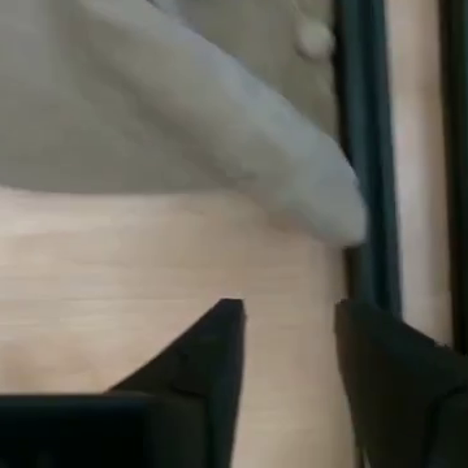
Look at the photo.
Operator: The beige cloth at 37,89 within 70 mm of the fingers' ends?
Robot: No
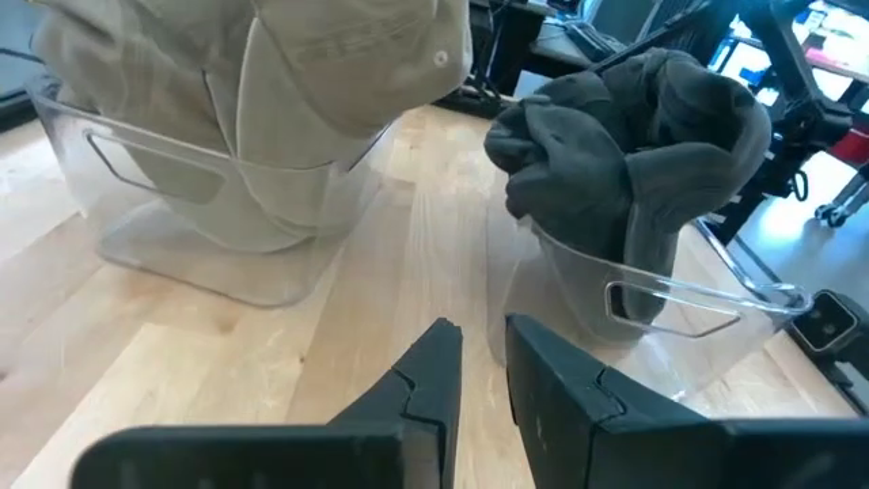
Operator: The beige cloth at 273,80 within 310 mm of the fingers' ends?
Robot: Yes
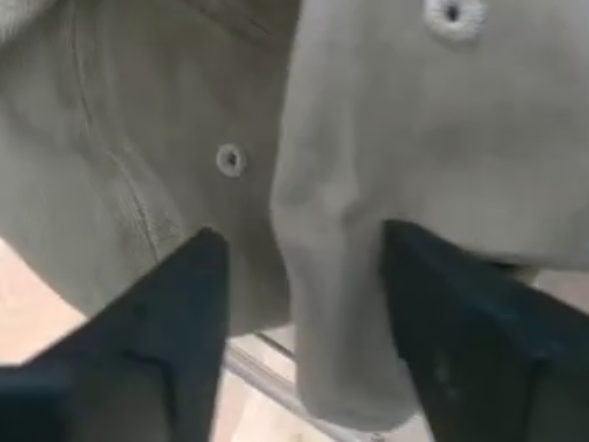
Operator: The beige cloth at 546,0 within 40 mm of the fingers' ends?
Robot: No
